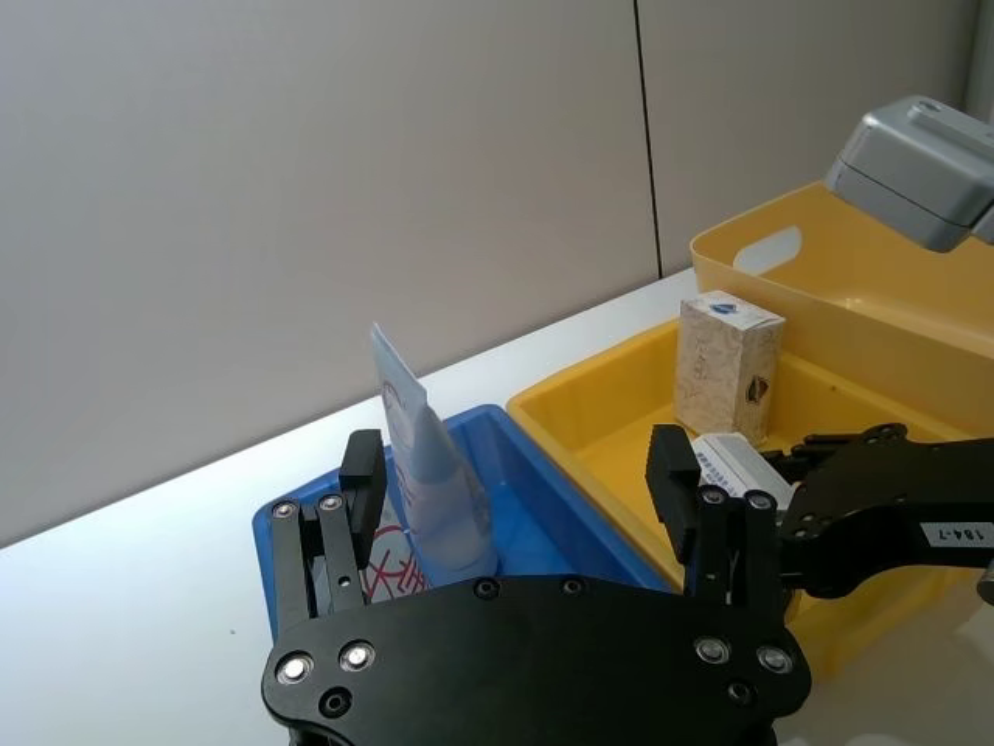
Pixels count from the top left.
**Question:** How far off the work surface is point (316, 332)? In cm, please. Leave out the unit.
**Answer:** 8.0

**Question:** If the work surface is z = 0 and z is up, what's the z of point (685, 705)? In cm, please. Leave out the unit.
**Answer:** 23.2

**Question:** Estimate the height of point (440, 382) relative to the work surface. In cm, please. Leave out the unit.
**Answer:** 0.0

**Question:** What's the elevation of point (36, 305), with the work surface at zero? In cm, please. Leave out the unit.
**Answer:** 17.7

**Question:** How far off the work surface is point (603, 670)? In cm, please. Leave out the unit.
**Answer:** 23.3

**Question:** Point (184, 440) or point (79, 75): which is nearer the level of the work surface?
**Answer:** point (184, 440)

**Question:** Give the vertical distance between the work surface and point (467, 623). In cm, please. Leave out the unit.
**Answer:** 23.5

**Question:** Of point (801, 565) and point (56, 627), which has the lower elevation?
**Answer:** point (56, 627)

